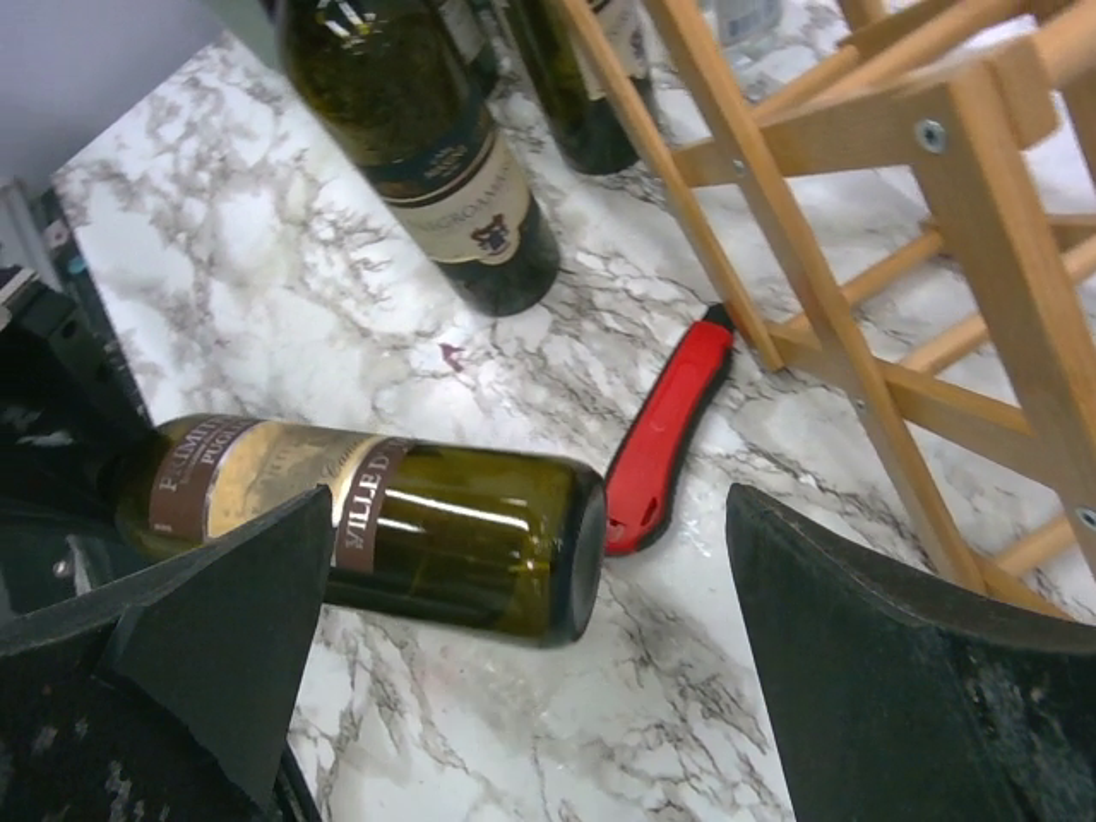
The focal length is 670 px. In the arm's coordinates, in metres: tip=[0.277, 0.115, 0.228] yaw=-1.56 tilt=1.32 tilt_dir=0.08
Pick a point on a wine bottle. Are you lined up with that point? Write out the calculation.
Wine bottle: pixel (473, 538)
Where the gripper would land if lowered vertically: (667, 628)
Offset right in the image ~ -0.045 m
Offset up in the image ~ 0.013 m
Image right, in the arm's axes = (cos(yaw), sin(yaw)) = (cos(-1.56), sin(-1.56)) = (0.011, -1.000)
Image up, in the arm's axes = (-sin(yaw), cos(yaw)) = (1.000, 0.011)
Move = offset right * image right + offset up * image up = -0.045 * (0.011, -1.000) + 0.013 * (1.000, 0.011) = (0.013, 0.045) m
New position = tip + move = (0.277, 0.115) + (0.013, 0.045) = (0.290, 0.160) m
Length of the move = sqrt(0.013**2 + 0.045**2) = 0.047 m
Lined up (within 0.02 m)? 0.047 >= 0.02, so no
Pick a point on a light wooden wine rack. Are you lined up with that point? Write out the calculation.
Light wooden wine rack: pixel (881, 103)
Where the gripper would land if lowered vertically: (667, 628)
Offset right in the image ~ 0.089 m
Offset up in the image ~ 0.082 m
Image right, in the arm's axes = (cos(yaw), sin(yaw)) = (cos(-1.56), sin(-1.56)) = (0.011, -1.000)
Image up, in the arm's axes = (-sin(yaw), cos(yaw)) = (1.000, 0.011)
Move = offset right * image right + offset up * image up = 0.089 * (0.011, -1.000) + 0.082 * (1.000, 0.011) = (0.083, -0.088) m
New position = tip + move = (0.277, 0.115) + (0.083, -0.088) = (0.360, 0.027) m
Length of the move = sqrt(0.083**2 + (-0.088)**2) = 0.121 m
Lined up (within 0.02 m)? 0.121 >= 0.02, so no
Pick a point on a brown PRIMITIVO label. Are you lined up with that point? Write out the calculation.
Brown PRIMITIVO label: pixel (233, 470)
Where the gripper would land if lowered vertically: (667, 628)
Offset right in the image ~ -0.141 m
Offset up in the image ~ 0.046 m
Image right, in the arm's axes = (cos(yaw), sin(yaw)) = (cos(-1.56), sin(-1.56)) = (0.011, -1.000)
Image up, in the arm's axes = (-sin(yaw), cos(yaw)) = (1.000, 0.011)
Move = offset right * image right + offset up * image up = -0.141 * (0.011, -1.000) + 0.046 * (1.000, 0.011) = (0.044, 0.142) m
New position = tip + move = (0.277, 0.115) + (0.044, 0.142) = (0.321, 0.257) m
Length of the move = sqrt(0.044**2 + 0.142**2) = 0.149 m
Lined up (within 0.02 m)? 0.149 >= 0.02, so no
